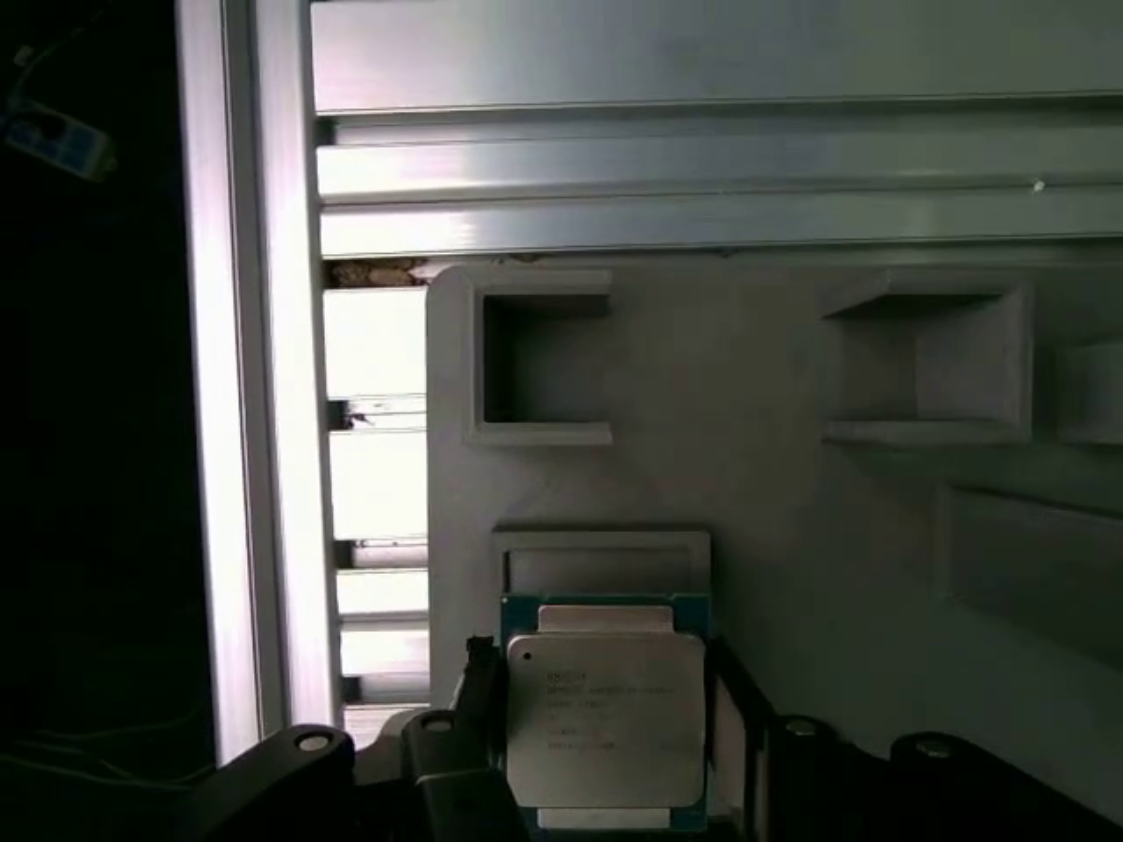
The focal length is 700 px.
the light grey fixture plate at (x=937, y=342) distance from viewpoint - 18 centimetres.
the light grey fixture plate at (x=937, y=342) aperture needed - 5 centimetres.
